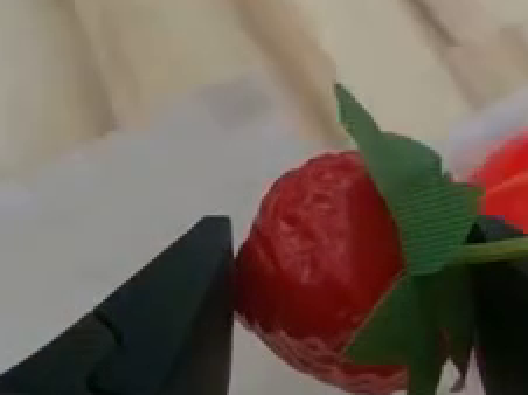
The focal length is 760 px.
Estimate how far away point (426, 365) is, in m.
0.099
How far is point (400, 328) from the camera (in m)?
0.095
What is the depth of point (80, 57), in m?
0.340
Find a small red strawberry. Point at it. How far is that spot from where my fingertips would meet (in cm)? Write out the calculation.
Where the fingertips would meet: pixel (367, 247), depth ≈ 10.9 cm
Small red strawberry: pixel (323, 251), depth ≈ 9.8 cm
Ahead = object depth - fingertip depth = 9.8 - 10.9 = -1.1 cm
Right of the fingertips ≈ -0.7 cm
Down from the fingertips ≈ -0.1 cm
Straight-line distance = √(ahead² + right² + down²) = √((-1.1)² + (-0.7)² + (-0.1)²) = 1.3 cm
